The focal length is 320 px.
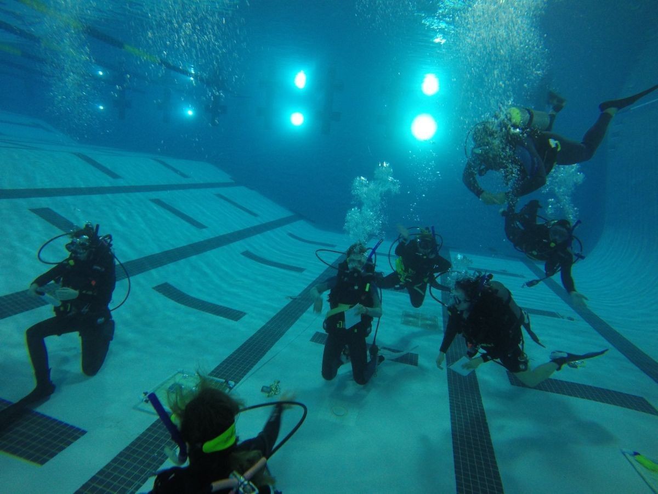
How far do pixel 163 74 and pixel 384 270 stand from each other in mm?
23153

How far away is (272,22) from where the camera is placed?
1764 cm

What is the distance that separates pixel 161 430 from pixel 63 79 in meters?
36.2

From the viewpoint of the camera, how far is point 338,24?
16938 millimetres

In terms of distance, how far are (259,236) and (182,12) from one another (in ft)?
52.2

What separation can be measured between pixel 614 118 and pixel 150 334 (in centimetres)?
1968

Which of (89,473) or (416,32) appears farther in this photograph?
(416,32)

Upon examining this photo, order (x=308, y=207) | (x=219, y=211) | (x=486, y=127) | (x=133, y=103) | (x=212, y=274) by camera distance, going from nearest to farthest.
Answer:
(x=486, y=127)
(x=212, y=274)
(x=219, y=211)
(x=308, y=207)
(x=133, y=103)

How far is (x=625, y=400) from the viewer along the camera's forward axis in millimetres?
4391

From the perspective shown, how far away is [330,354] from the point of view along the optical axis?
4.22 metres

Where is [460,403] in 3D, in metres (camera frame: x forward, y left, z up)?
(4.16, -1.73, -2.06)

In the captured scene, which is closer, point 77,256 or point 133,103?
point 77,256

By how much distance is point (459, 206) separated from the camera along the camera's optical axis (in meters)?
18.1

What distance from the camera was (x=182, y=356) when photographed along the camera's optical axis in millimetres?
4715

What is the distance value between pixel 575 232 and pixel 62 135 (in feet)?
113

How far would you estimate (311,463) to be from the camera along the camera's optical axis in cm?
312

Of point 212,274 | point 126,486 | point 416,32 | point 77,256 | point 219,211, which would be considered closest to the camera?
point 126,486

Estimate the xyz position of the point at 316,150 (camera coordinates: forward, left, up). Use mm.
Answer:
(19609, 800, 6005)

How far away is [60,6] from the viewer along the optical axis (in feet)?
57.2

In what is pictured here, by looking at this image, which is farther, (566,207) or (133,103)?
(133,103)

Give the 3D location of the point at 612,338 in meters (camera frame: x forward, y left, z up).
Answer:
(6.61, -5.93, -1.92)

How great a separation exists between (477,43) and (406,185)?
814 centimetres

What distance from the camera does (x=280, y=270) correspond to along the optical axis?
933 centimetres
